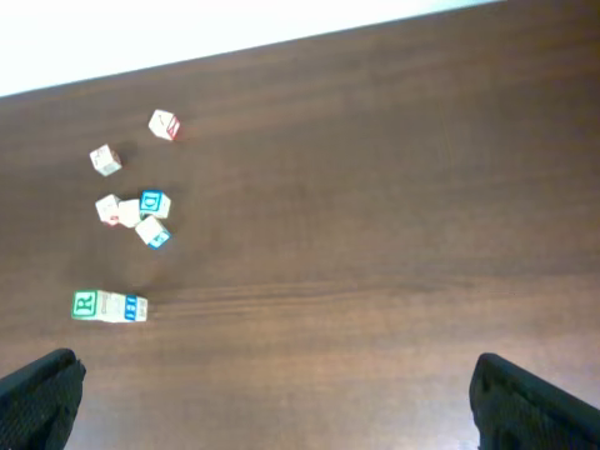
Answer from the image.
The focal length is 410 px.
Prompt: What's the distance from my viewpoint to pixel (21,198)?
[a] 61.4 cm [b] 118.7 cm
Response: a

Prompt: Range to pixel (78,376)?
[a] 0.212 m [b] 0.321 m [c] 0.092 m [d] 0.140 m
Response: c

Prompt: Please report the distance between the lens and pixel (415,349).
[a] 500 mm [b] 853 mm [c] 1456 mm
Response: a

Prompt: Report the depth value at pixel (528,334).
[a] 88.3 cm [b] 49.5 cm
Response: b

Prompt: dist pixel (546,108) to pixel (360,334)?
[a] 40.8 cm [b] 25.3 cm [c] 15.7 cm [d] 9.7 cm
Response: a

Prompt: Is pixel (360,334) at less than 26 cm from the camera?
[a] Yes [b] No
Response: b

